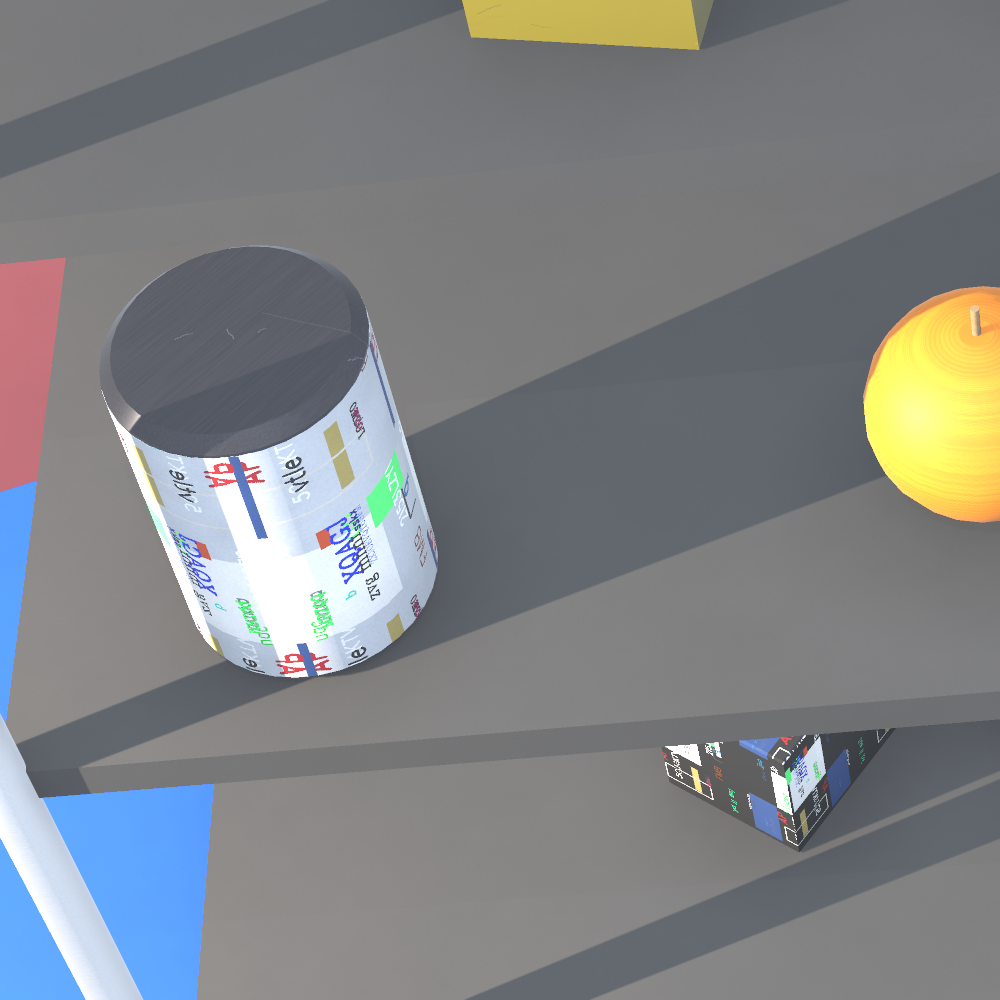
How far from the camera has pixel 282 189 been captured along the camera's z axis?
75.9 centimetres

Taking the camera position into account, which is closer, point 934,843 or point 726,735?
point 726,735

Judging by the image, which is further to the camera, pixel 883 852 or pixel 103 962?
pixel 883 852

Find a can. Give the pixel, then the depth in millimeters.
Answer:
(272, 459), 871 millimeters

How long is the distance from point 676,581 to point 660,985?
8.85 inches

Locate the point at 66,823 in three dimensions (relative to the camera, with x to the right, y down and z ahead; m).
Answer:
(-0.160, 0.119, 1.227)

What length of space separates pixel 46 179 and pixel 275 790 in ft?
1.523

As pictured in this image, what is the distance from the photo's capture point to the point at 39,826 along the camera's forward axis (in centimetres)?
96.1

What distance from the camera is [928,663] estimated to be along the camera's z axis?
919mm

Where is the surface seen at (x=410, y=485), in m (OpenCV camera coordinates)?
(-0.025, -0.004, 0.930)

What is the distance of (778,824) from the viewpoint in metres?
1.142

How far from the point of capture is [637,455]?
3.221 feet

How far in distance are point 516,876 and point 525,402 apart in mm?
227

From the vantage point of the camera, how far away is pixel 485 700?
93.6 centimetres

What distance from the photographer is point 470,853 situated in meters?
1.171

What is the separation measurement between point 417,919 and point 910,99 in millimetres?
492

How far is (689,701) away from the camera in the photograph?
92.4cm

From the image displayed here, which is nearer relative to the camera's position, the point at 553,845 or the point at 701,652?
the point at 701,652
